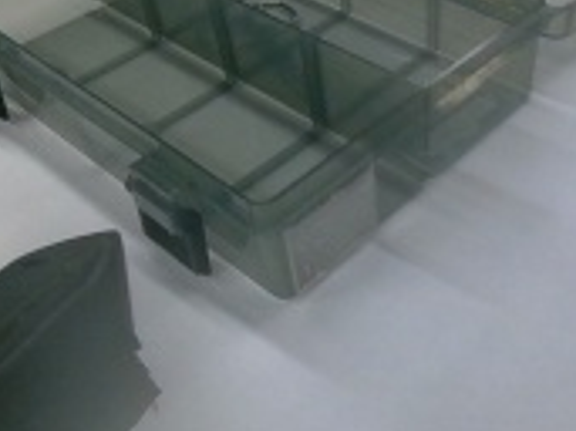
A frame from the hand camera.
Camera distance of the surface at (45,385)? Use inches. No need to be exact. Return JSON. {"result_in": 3}
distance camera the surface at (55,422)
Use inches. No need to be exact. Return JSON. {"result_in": 3}
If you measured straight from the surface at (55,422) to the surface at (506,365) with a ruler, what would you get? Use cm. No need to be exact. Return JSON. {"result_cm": 14}
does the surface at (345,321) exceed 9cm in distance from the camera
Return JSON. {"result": true}
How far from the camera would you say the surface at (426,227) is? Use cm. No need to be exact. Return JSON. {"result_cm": 23}
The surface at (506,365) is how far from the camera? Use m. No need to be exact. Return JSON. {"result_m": 0.19}
